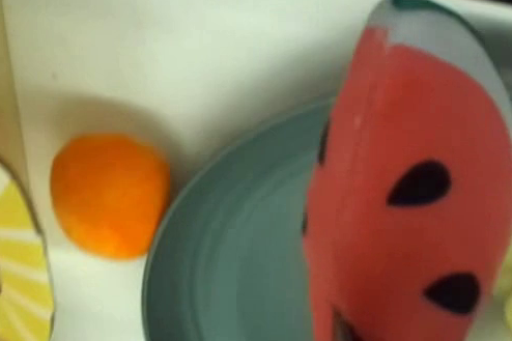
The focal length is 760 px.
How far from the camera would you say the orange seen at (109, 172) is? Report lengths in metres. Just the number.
0.308
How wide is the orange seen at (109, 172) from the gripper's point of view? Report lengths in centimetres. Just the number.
4.8
